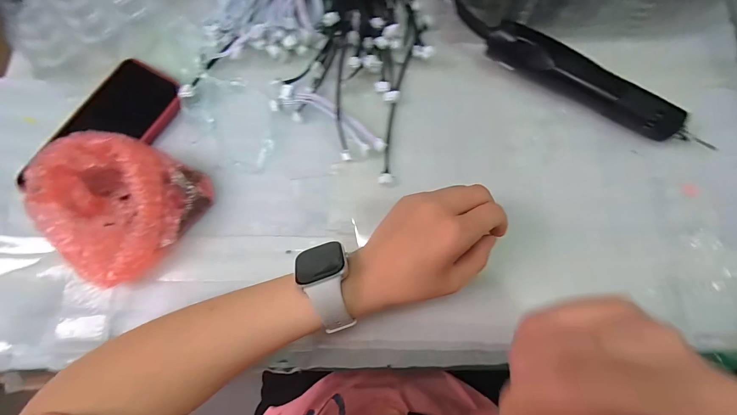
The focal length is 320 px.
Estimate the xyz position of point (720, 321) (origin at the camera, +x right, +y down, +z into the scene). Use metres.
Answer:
(0.307, 0.099, 0.282)

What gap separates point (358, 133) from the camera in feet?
1.04

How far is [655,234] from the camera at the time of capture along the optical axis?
29.5cm

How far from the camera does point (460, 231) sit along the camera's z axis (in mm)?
227

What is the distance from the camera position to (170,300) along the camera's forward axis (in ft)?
0.91

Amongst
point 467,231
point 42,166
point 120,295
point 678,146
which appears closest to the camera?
point 467,231

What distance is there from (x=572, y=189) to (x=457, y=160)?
0.11 meters

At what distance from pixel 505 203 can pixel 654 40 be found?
284mm

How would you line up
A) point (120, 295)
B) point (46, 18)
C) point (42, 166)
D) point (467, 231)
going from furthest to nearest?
point (46, 18)
point (120, 295)
point (42, 166)
point (467, 231)

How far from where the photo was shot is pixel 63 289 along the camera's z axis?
282mm

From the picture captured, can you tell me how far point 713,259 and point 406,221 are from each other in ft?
0.95

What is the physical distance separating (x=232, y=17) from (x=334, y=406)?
17.32 inches

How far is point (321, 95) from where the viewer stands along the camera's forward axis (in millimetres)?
322

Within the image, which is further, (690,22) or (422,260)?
(690,22)

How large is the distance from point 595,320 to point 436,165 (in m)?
0.21

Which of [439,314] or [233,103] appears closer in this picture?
[439,314]

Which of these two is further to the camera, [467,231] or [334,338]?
[334,338]

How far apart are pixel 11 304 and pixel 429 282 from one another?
13.96 inches

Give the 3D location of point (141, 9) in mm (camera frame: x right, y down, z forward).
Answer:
(-248, -216, 353)

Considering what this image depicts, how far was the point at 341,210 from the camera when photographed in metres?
0.31

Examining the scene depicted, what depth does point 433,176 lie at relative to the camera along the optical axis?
31.9 centimetres

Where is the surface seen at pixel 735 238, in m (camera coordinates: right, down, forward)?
(0.336, 0.029, 0.295)

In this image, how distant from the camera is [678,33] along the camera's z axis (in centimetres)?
36.6
